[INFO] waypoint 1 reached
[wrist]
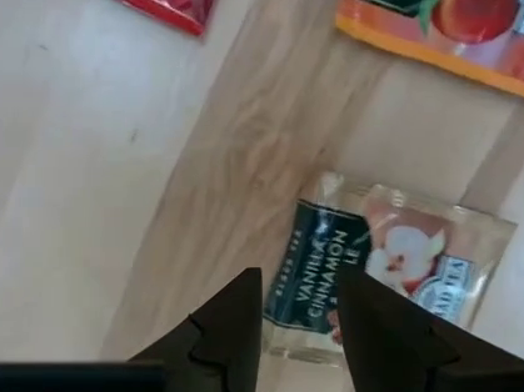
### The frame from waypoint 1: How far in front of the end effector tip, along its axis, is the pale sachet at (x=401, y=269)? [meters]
0.030 metres

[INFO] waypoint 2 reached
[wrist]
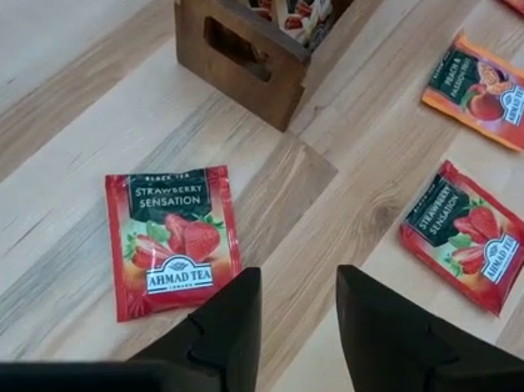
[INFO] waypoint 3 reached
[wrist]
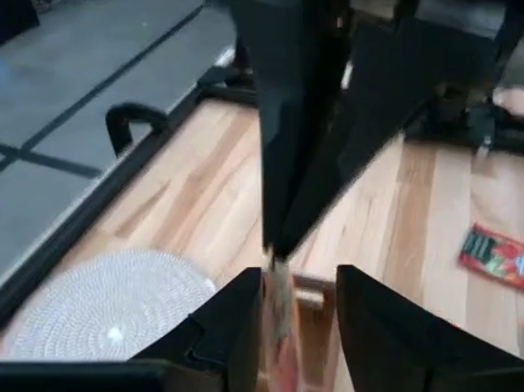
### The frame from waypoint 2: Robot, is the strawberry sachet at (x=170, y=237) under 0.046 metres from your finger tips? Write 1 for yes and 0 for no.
0

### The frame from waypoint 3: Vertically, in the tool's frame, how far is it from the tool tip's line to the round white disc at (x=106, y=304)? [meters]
0.153 metres down

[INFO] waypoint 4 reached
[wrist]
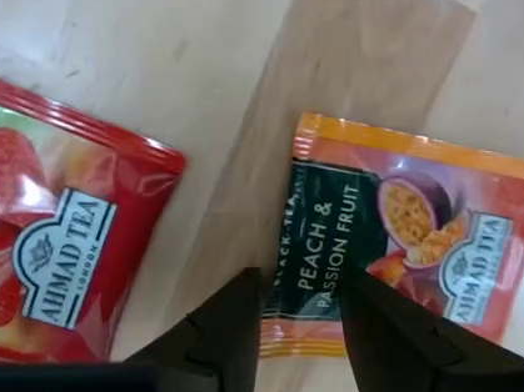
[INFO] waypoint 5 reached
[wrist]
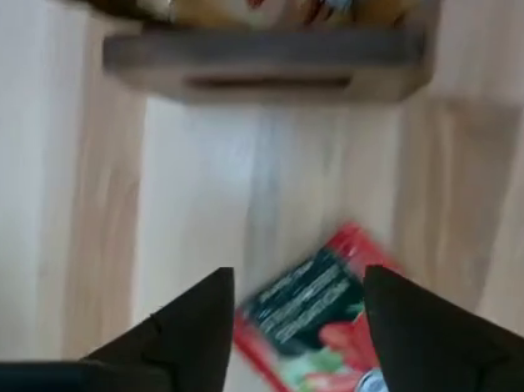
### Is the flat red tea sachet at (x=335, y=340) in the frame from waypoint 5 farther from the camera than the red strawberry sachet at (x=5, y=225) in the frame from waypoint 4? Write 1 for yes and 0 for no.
1

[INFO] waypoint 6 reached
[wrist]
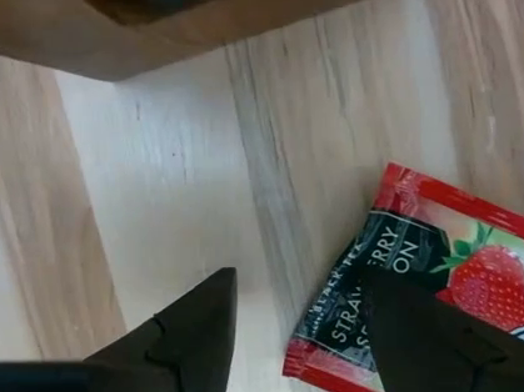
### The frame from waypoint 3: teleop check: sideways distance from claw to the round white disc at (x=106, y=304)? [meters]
0.159 metres to the left

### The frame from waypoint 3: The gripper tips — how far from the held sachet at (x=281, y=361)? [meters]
0.029 metres

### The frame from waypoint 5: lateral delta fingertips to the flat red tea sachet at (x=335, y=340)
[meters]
0.015 metres to the right

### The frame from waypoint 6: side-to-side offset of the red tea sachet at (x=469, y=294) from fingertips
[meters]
0.043 metres to the right

